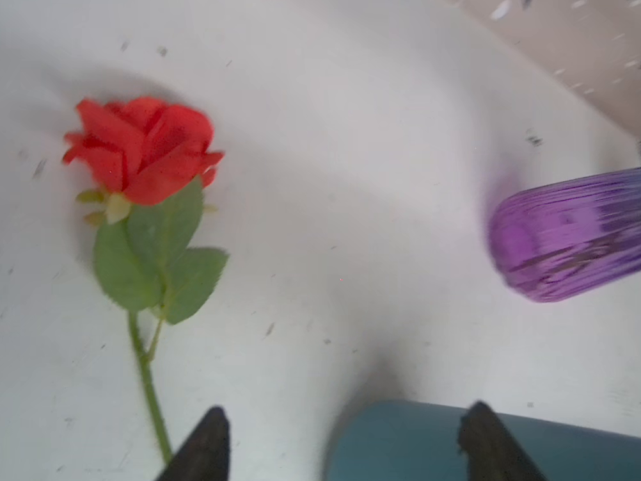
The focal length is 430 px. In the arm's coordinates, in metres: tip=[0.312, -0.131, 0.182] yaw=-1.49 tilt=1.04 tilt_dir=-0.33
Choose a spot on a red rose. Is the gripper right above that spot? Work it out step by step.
Red rose: at (146, 148)
Where the gripper would land: (149, 410)
Gap right in the picture ≈ -0.032 m
Gap up in the picture ≈ 0.118 m
Picture right, in the arm's axes = (cos(yaw), sin(yaw)) = (cos(-1.49), sin(-1.49)) = (0.081, -0.997)
Picture up, in the arm's axes = (-sin(yaw), cos(yaw)) = (0.997, 0.081)
Move = gap right × picture right + gap up × picture up = -0.032 × (0.081, -0.997) + 0.118 × (0.997, 0.081) = (0.115, 0.041) m
Goal = tip + move = (0.312, -0.131) + (0.115, 0.041) = (0.427, -0.090) m
Length of the move = √(0.115² + 0.041²) = 0.122 m
Lined up (within 0.02 m)? 0.122 ≥ 0.02, so no
